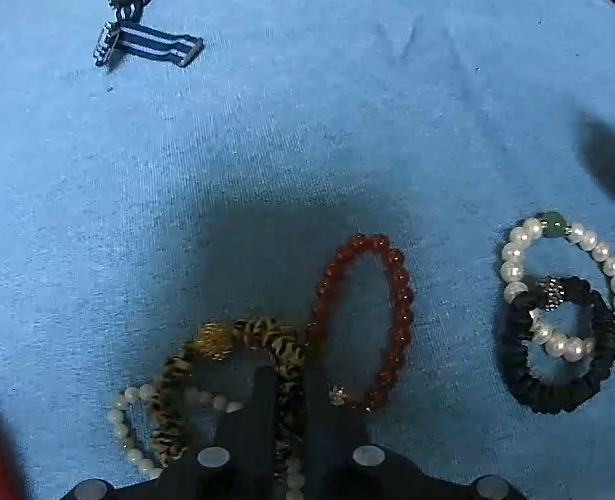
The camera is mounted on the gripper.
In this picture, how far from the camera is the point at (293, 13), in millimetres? 232 millimetres
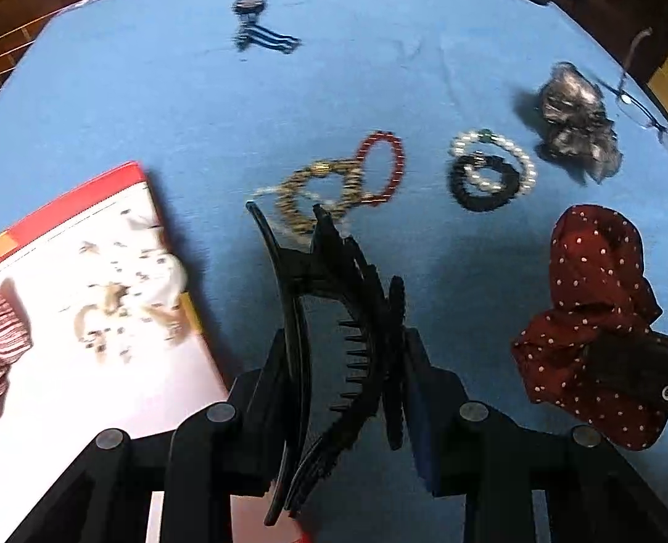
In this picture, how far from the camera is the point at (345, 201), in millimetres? 258 millimetres
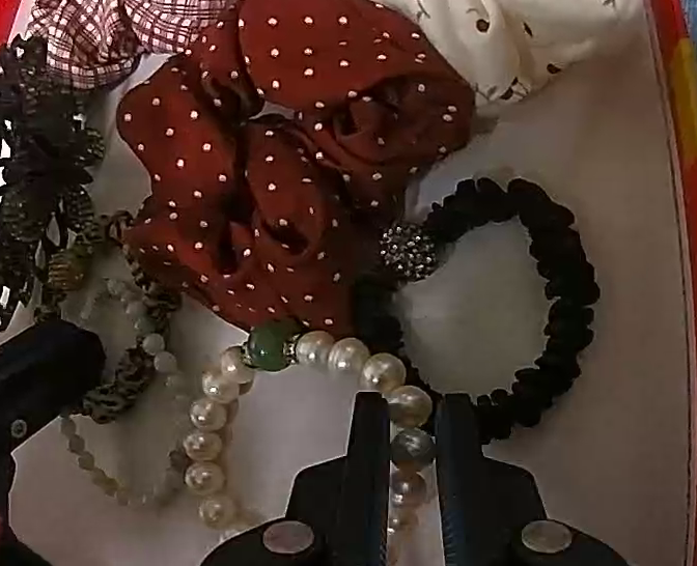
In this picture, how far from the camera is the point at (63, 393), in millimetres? 165 millimetres
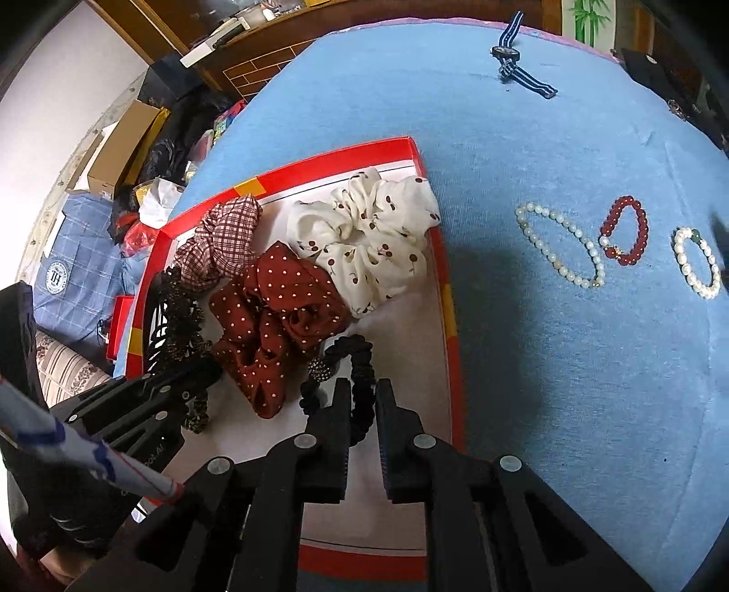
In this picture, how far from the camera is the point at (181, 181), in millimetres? 749 millimetres
